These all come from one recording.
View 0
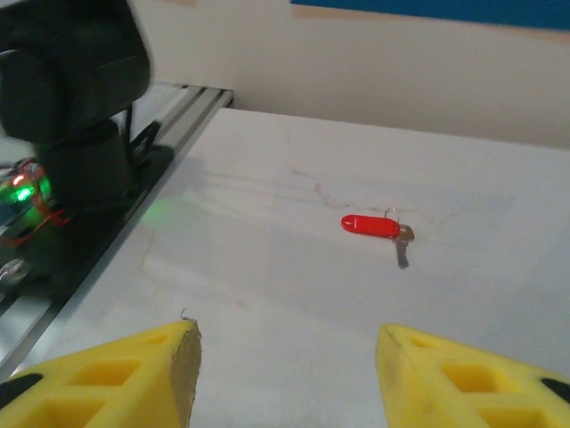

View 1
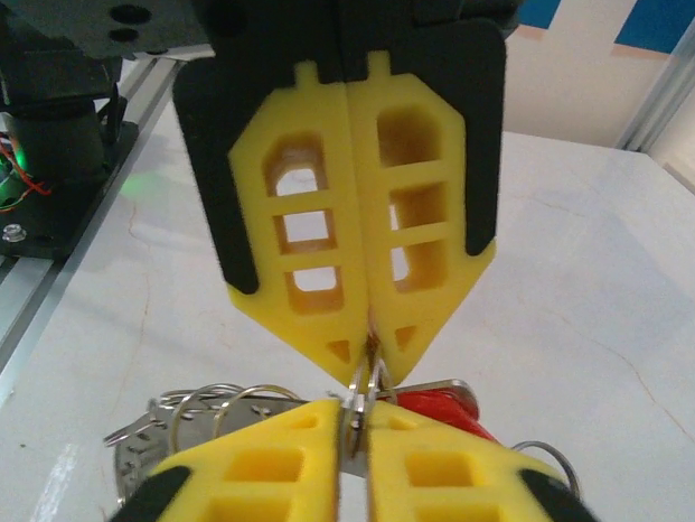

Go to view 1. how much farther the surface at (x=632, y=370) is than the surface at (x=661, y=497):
7 centimeters.
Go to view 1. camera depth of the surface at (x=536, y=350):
33 centimeters.
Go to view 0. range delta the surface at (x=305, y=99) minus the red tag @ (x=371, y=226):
24 centimeters.
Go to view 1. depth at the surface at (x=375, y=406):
8 centimeters.
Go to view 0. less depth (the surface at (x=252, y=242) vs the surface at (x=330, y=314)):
The surface at (x=330, y=314).
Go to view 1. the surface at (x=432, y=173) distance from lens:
8 centimeters.
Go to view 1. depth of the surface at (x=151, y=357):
26 centimeters.
